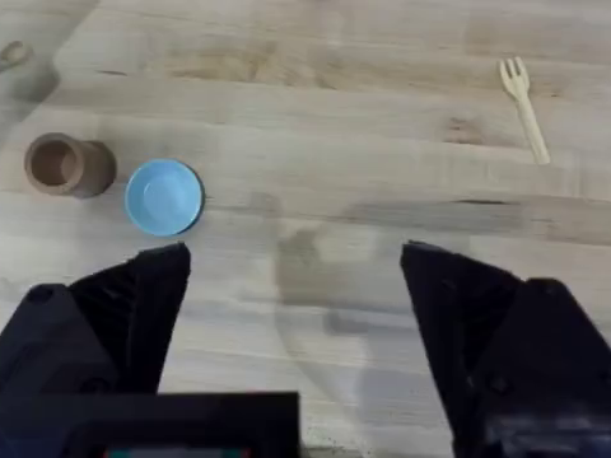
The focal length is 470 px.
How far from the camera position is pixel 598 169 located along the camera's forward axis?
480mm

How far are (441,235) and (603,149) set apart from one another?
0.612 feet

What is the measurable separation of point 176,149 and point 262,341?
219 millimetres

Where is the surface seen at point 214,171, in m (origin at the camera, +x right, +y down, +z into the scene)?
(-0.095, -0.060, 0.481)

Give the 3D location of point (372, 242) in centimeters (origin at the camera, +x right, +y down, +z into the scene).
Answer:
(6.8, 1.4, 48.0)

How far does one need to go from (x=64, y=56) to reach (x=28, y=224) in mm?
182

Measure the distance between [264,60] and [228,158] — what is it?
109 millimetres

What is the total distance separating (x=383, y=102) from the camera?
481 millimetres

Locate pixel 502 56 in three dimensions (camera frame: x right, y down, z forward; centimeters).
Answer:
(20.1, -17.7, 48.1)

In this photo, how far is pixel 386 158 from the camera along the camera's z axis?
1.576ft

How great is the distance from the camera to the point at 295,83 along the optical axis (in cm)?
48.1

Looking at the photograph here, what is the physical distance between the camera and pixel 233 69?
482 millimetres

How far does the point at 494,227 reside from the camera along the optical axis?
48.0 centimetres

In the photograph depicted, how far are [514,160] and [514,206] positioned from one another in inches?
1.84

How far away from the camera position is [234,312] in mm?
481

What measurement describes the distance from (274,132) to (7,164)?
285 mm

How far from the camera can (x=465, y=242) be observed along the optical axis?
48.0 centimetres

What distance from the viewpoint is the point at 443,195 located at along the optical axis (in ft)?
1.57
